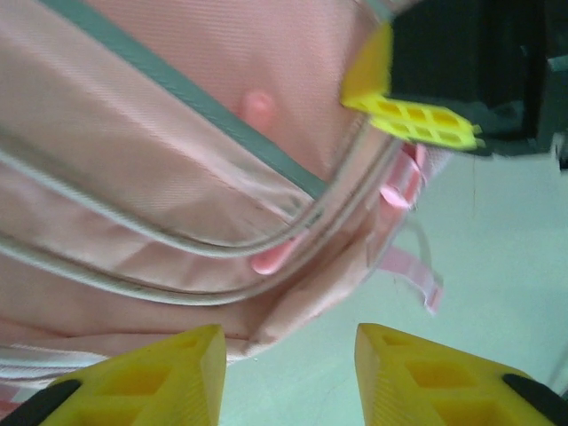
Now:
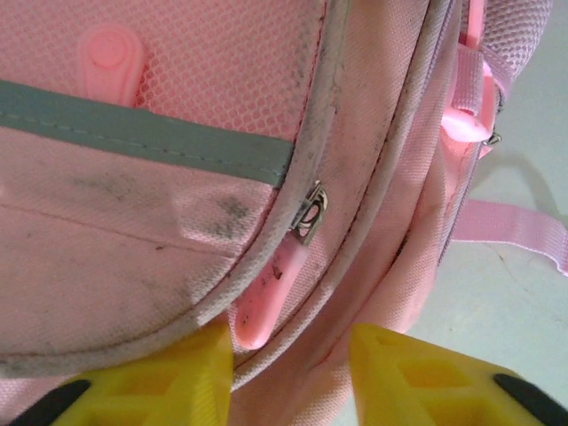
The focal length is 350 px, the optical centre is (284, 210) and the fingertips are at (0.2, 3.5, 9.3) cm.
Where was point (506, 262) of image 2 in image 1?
[396, 285]
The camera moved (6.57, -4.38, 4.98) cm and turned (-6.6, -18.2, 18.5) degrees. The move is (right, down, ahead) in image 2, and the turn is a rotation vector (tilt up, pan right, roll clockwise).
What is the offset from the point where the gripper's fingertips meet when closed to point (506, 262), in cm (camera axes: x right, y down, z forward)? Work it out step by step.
In image 1: (396, 285)
Lens distortion: small
With the camera's turn undone = (396, 285) rotated by (6.6, 18.2, -18.5) degrees = (549, 188)
Disparity in y = 188 − 262 = -74 px
Pixels from centre = 188 − 210 = -22 px
Depth = (focal length × move down − pixels from centre × move ahead) ÷ disparity = (350 × (-4.38) − (-22) × 4.98) ÷ (-74) = (-1533 − (-109.56)) ÷ (-74) = -1423.44 ÷ (-74) = 19.2 cm
Right of the camera = (x − centre x) × depth ÷ focal length = (506 − 284) × 19.2 ÷ 350 = 12.2 cm
Down from the camera = (y − centre y) × depth ÷ focal length = (262 − 210) × 19.2 ÷ 350 = 2.9 cm
From the fingertips = (right, down, depth) − fingertips = (12.2, 2.9, 19.2) − (0.2, 3.5, 9.3) = (12.0, -0.6, 9.9) cm
Between the fingers? no
